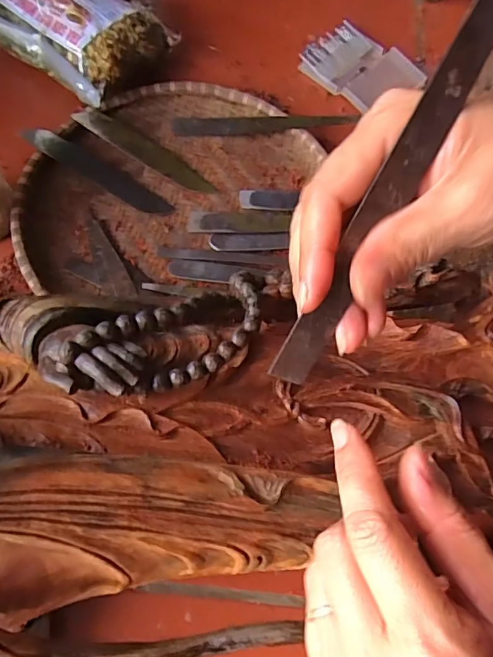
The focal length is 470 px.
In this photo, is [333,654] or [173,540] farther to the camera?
[173,540]

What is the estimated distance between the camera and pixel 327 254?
17.8cm

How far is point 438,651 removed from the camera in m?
0.14

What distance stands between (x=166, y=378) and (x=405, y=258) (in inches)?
4.36

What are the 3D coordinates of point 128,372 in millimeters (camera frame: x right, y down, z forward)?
(-51, 19, 200)

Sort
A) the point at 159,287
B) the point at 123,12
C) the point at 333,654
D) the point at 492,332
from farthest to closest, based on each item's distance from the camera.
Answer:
the point at 123,12
the point at 159,287
the point at 492,332
the point at 333,654

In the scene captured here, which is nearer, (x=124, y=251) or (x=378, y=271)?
(x=378, y=271)

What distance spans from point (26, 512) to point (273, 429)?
0.372ft

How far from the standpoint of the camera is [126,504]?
0.19m

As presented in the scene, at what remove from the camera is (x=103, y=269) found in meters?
0.48

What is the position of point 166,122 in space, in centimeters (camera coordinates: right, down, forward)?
(-9.7, -24.4, 57.0)

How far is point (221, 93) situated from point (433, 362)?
0.44m

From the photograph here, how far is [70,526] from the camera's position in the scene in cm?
18.0

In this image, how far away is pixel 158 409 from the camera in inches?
8.53

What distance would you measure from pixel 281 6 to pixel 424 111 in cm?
62.4

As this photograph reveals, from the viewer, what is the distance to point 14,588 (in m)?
0.18

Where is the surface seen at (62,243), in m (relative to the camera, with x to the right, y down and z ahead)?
(-0.196, -0.090, 0.497)

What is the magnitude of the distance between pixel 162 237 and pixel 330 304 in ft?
1.15

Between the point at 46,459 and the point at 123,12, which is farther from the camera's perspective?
the point at 123,12

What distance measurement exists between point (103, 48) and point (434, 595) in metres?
0.58

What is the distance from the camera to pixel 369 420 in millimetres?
247

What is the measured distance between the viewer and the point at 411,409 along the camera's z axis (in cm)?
25.1

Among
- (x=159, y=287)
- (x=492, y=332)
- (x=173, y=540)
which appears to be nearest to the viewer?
(x=173, y=540)
